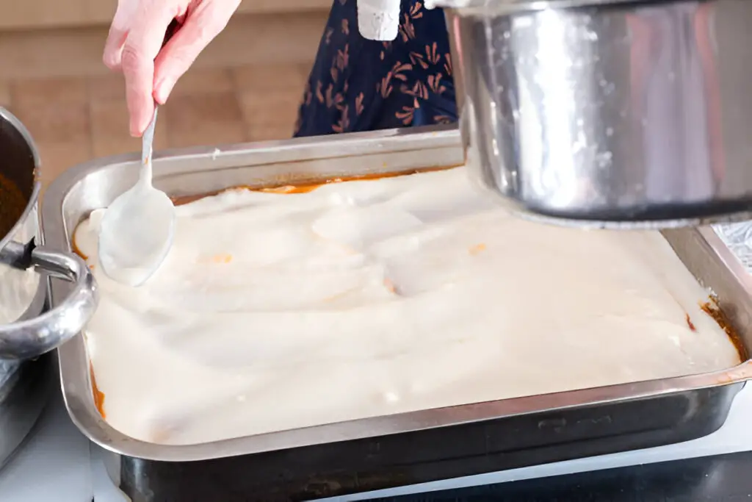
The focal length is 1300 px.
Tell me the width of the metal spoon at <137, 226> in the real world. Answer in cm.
around 4.9 centimetres
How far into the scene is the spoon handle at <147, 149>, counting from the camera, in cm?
around 85.0 centimetres
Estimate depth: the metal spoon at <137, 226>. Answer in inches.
around 33.9 inches
